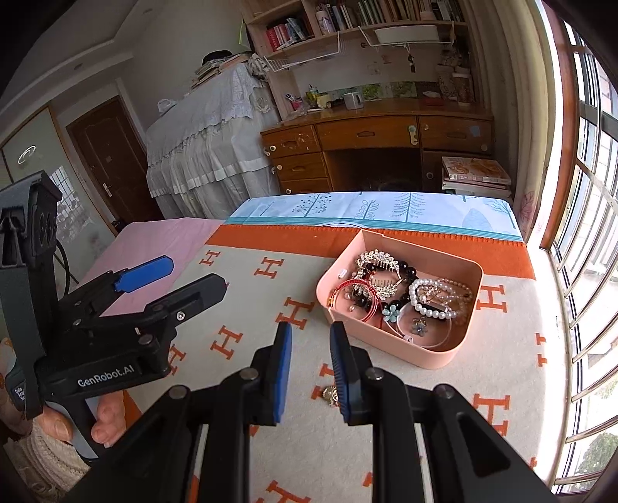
If you measured from the camera, would the surface at [115, 178] or the surface at [350, 306] be closer? -> The surface at [350, 306], by the look of it.
How far is the surface at [153, 239] from where the picture was taken, in inches? A rough figure will do. -> Somewhere near 42 inches.
Determine whether the surface at [140, 182] or the surface at [211, 176] is closer to the camera. -> The surface at [211, 176], by the look of it.
Is the camera more than 8 inches away from the surface at [278, 286]? -> yes
Between the surface at [115, 178] and the surface at [278, 286], what's the distance, in inches? A rough figure will do. -> I get 134 inches.
How far apart, point to point, are the surface at [211, 176] and the surface at [241, 123], in inches? A rough figure will do. -> 17 inches or so.
Q: distance between the surface at [140, 182] and the surface at [350, 306], in inches? A rough figure will do. -> Looks like 138 inches.
